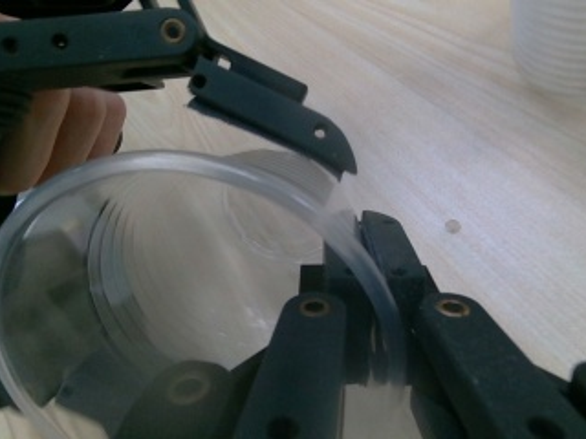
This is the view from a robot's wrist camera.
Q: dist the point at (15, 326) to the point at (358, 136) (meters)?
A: 0.165 m
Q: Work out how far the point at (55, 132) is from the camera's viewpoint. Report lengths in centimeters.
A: 12.4 cm
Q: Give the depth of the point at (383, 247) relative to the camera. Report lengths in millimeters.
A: 88 mm
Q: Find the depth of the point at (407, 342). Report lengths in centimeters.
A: 7.8 cm
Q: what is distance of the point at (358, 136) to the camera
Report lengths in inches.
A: 8.1 in
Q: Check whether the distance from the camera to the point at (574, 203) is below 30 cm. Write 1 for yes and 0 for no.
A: 1
